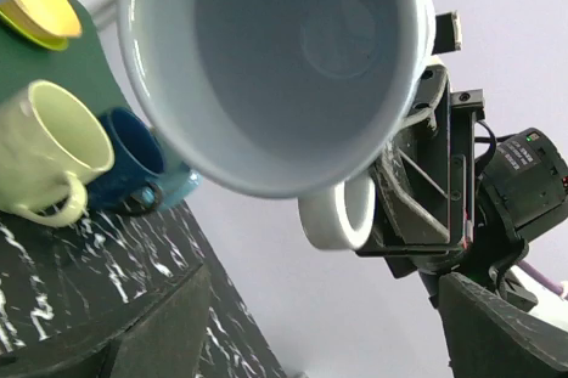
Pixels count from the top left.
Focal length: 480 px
Because of the handle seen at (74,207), which side of the frame is the safe lane, right or left?
right
A horizontal scan of the image sees the handle before the pale grey ceramic mug seen at (276,43). At which edge, right or left, does the scan finish?
right
Which direction, as seen by the camera, would carry the pale grey ceramic mug seen at (276,43) away from the cream ceramic mug seen at (31,157) rather than toward it: right or left?
right
